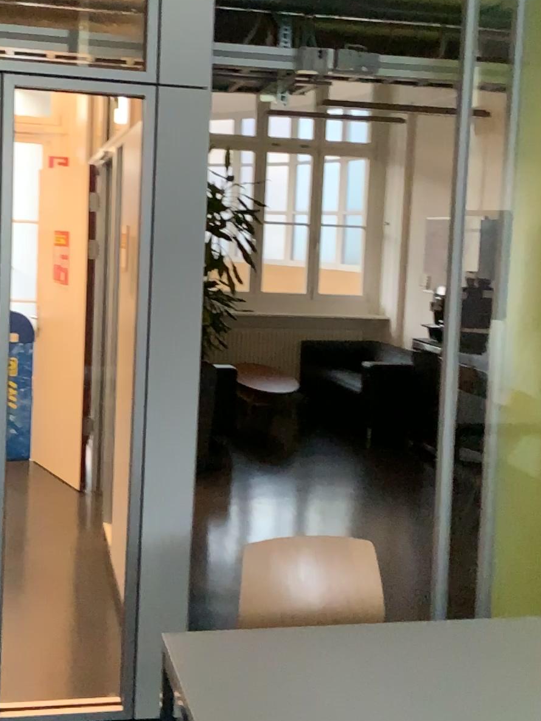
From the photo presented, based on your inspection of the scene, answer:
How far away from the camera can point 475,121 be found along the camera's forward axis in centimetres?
334

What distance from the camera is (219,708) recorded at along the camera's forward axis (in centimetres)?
200

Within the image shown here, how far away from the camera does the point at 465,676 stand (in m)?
2.20

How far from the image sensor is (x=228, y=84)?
4.30 m

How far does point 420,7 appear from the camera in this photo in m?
3.61

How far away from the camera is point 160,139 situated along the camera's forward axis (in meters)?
3.04

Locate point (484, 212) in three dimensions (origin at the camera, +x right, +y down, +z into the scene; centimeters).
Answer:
(75, -52, 341)

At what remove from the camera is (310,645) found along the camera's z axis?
229cm

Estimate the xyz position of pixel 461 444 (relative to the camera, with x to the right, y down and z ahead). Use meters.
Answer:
(0.67, 0.29, 3.47)

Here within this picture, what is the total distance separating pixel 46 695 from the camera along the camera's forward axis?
11.3ft

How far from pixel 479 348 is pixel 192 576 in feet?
5.05

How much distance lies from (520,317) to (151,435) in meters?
1.39

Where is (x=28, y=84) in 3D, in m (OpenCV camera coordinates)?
(-0.76, -0.86, 2.96)

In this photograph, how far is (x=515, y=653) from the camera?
7.71ft

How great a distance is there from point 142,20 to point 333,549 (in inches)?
71.9
